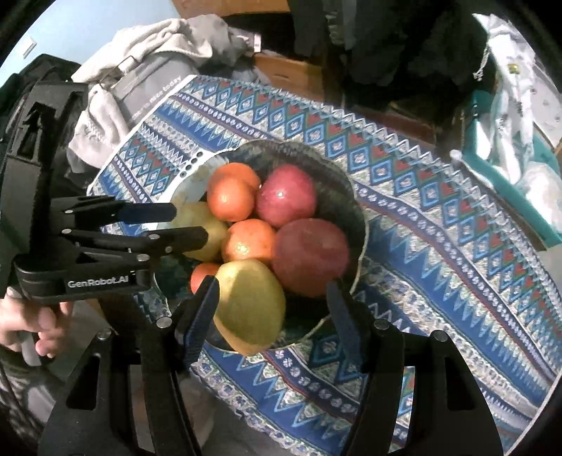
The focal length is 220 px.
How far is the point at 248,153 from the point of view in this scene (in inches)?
10.76

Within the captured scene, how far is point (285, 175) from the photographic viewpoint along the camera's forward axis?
0.696 feet

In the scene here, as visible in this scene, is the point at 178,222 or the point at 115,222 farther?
the point at 178,222

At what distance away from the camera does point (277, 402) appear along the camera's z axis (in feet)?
0.558

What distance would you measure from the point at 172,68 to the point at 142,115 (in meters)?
0.140

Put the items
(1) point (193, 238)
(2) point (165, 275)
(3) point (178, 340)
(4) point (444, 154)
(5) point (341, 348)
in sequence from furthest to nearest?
(4) point (444, 154), (2) point (165, 275), (5) point (341, 348), (1) point (193, 238), (3) point (178, 340)

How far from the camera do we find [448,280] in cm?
18.0

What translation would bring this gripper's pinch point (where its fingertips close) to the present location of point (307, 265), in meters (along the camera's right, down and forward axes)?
(0.026, -0.006, 0.036)

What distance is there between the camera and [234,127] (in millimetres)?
340

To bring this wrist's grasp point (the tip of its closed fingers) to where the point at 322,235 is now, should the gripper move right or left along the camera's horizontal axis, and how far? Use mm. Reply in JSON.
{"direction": "right", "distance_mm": 41}

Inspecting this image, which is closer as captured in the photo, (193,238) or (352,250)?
(193,238)

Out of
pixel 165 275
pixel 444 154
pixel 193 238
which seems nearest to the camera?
pixel 193 238

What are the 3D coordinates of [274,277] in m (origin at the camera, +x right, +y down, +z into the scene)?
(0.002, 0.042, 0.176)

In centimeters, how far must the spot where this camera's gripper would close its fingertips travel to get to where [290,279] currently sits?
4.5

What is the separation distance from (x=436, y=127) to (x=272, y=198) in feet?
2.054

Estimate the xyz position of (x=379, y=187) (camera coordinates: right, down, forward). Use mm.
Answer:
(132, -49, 241)

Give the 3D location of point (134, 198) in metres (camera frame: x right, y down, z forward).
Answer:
(-0.258, -0.054, 0.346)

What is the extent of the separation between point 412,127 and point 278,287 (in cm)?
66.6

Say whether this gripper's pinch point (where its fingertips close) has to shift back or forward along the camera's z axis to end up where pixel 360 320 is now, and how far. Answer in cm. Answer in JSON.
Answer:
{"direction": "back", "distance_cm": 5.5}

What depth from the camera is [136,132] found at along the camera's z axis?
39.4cm

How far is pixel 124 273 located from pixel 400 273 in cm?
23.1

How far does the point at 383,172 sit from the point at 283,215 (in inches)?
5.84

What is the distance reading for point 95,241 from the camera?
0.317ft

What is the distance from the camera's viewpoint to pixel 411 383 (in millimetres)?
157

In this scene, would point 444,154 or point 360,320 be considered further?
point 444,154

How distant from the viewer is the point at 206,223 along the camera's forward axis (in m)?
0.227

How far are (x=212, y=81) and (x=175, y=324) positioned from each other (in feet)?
1.571
